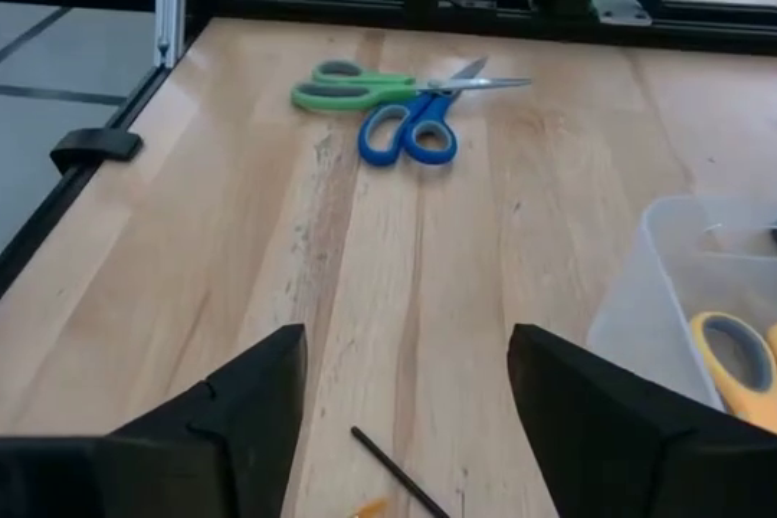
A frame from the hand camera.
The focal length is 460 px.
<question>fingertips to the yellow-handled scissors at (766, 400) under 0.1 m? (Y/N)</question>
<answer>N</answer>
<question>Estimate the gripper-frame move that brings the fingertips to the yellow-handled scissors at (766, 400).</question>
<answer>0.172 m right, 0.077 m down, 0.077 m forward</answer>
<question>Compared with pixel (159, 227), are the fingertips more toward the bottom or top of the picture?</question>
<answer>bottom</answer>
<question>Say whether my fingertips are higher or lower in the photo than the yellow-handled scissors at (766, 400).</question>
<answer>higher</answer>
